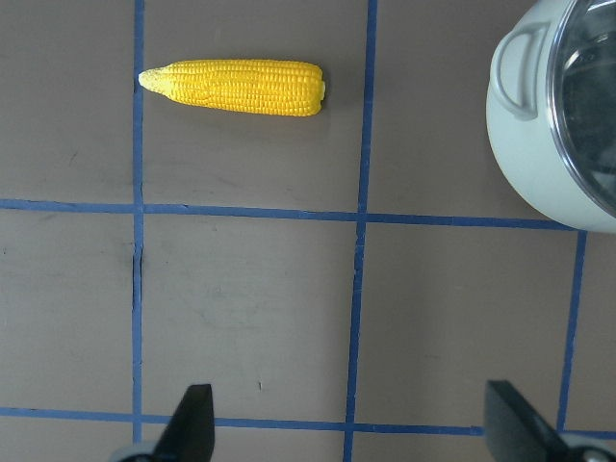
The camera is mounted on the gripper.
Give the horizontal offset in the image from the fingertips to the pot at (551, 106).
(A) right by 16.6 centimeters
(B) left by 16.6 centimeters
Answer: A
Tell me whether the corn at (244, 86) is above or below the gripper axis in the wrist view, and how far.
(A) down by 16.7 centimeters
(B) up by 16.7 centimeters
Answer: B
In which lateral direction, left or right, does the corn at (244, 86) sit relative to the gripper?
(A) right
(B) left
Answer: B
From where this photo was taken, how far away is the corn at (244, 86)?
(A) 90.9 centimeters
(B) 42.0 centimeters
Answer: B
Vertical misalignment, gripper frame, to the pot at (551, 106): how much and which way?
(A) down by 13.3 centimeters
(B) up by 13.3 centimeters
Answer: B
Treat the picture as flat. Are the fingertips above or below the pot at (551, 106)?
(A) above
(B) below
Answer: B
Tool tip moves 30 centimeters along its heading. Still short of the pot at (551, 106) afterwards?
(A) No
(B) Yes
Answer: A
